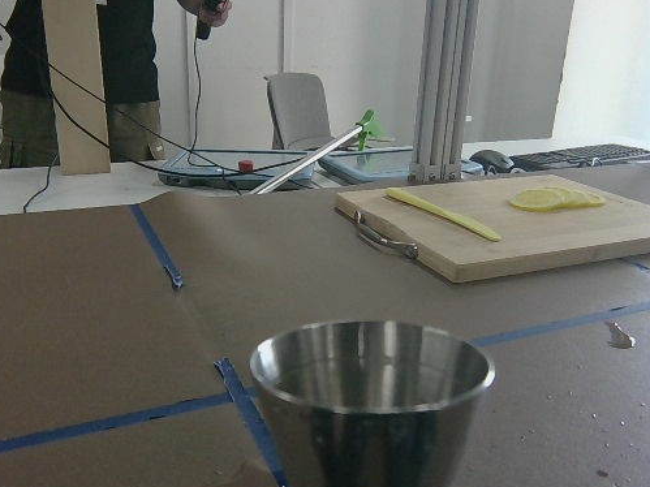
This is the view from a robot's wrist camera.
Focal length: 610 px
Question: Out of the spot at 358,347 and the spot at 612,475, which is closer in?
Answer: The spot at 358,347.

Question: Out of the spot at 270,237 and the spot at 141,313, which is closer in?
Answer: The spot at 141,313.

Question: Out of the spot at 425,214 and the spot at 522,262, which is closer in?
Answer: The spot at 522,262.

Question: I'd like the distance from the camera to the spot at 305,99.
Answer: ~225 centimeters.

